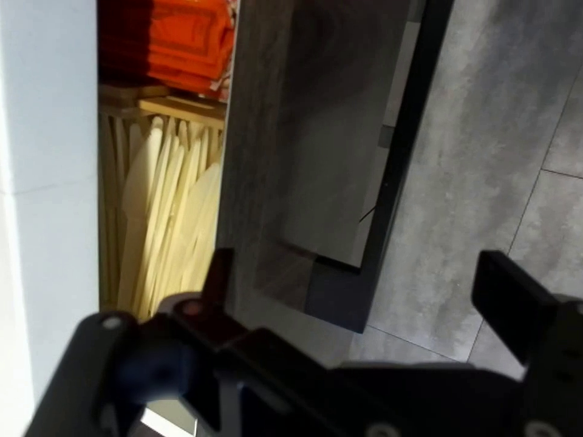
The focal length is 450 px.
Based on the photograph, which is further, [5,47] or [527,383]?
[5,47]

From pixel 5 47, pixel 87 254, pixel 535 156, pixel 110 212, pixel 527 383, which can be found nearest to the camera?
pixel 527 383

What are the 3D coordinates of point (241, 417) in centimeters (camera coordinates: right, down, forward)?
(-1.1, 4.5, 10.0)

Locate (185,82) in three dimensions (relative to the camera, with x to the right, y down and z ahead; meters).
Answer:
(-0.056, -0.071, 0.231)

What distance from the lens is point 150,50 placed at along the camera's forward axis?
0.772 ft

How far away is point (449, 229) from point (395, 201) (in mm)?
770

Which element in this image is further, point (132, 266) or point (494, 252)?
point (132, 266)

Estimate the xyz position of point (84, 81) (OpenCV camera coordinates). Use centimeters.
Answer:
(-7.8, -5.2, 16.5)

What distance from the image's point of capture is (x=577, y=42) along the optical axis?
77.7 cm

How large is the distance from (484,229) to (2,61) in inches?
35.94

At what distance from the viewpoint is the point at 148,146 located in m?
0.257

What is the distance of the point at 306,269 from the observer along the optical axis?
0.233m

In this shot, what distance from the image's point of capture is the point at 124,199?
0.276m

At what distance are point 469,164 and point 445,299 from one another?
297mm

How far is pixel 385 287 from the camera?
3.400 feet

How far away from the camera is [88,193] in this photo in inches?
7.19

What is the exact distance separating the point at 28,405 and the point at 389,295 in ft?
3.012

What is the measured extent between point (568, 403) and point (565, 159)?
87.9 cm

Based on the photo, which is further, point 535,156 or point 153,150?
point 535,156

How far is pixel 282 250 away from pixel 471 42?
2.617 ft

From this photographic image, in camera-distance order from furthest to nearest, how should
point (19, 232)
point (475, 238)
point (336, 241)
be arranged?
1. point (475, 238)
2. point (336, 241)
3. point (19, 232)

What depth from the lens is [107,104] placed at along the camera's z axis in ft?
0.757

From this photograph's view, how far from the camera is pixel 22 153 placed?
152 mm
